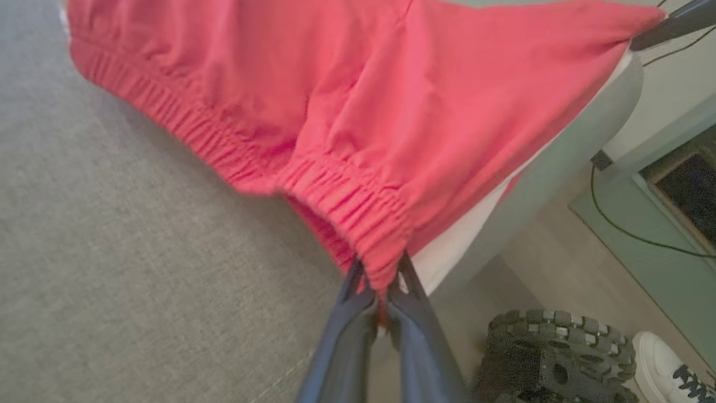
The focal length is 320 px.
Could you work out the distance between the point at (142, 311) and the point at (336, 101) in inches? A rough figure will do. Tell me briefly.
5 inches or so.
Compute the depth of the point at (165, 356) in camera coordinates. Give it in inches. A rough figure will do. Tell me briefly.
5 inches from the camera.
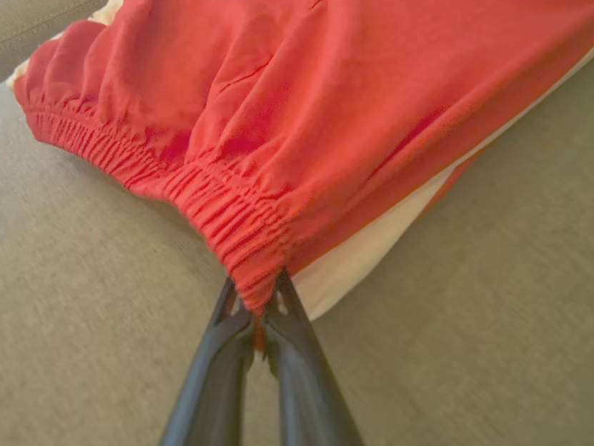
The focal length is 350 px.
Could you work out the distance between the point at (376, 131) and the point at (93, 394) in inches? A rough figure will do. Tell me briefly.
6 inches or so.
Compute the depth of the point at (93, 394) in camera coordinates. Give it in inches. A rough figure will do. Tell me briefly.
5 inches from the camera.
